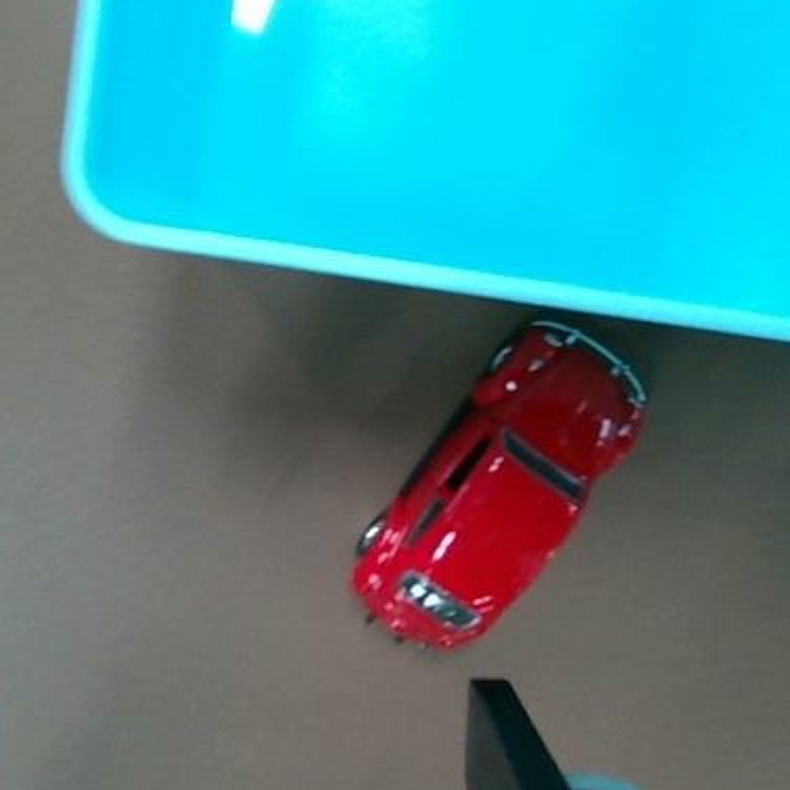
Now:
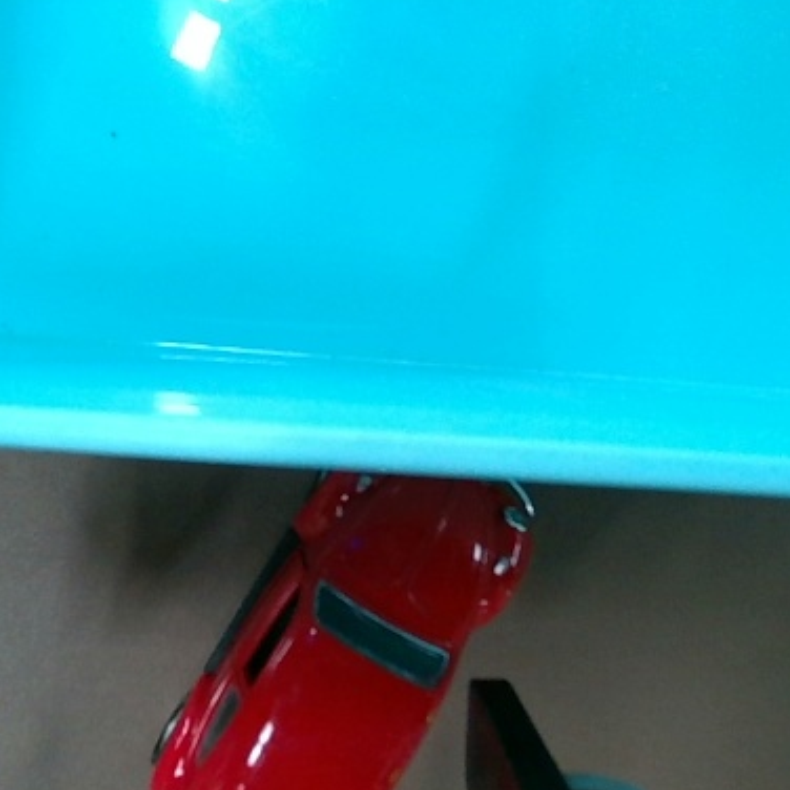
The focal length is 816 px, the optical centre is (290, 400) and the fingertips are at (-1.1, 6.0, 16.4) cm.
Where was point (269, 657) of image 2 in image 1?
[468, 474]
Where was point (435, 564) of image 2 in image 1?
[581, 423]
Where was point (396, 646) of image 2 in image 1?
[553, 474]
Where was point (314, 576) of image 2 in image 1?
[499, 424]
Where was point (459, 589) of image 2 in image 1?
[595, 442]
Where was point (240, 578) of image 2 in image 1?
[422, 438]
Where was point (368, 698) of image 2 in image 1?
[533, 507]
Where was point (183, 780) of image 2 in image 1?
[394, 558]
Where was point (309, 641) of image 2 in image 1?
[496, 465]
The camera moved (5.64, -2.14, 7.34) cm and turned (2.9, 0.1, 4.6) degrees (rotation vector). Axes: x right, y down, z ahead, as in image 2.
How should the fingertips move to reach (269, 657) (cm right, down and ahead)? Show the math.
Same point in image 1: (468, 474)
Lens distortion: small
With the camera's turn undone = (468, 474) rotated by (-2.9, -0.1, -4.6) degrees = (475, 501)
Parallax in x = 475 - 269 = 206 px
Pixels from centre = 475 - 290 = 185 px
Depth = (focal length * move right - pixels from centre * move ahead) / parallax = (816 * 5.64 - 185 * 7.34) / 206 = (4602.24 - 1357.9) / 206 = 3244.34 / 206 = 15.7 cm
Right of the camera = (x - centre x) * depth / focal length = (269 - 290) * 15.7 / 816 = -0.4 cm
Down from the camera = (y - centre y) * depth / focal length = (657 - 400) * 15.7 / 816 = 4.9 cm
From the fingertips = (right, down, depth) - fingertips = (-0.4, 4.9, 15.7) - (-1.1, 6.0, 16.4) = (0.7, -1.1, -0.7) cm
If I closed now, would that point be between the fingertips? maybe
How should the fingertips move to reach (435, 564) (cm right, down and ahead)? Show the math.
Same point in image 1: (581, 423)
Lens distortion: small
With the camera's turn undone = (581, 423) rotated by (-2.9, -0.1, -4.6) degrees = (583, 441)
Parallax in x = 583 - 435 = 148 px
Pixels from centre = 583 - 290 = 293 px
Depth = (focal length * move right - pixels from centre * move ahead) / parallax = (816 * 5.64 - 293 * 7.34) / 148 = (4602.24 - 2150.62) / 148 = 2451.62 / 148 = 16.6 cm
Right of the camera = (x - centre x) * depth / focal length = (435 - 290) * 16.6 / 816 = 2.9 cm
Down from the camera = (y - centre y) * depth / focal length = (564 - 400) * 16.6 / 816 = 3.3 cm
From the fingertips = (right, down, depth) - fingertips = (2.9, 3.3, 16.6) - (-1.1, 6.0, 16.4) = (4.0, -2.7, 0.2) cm
If I closed now, would that point be between the fingertips? no
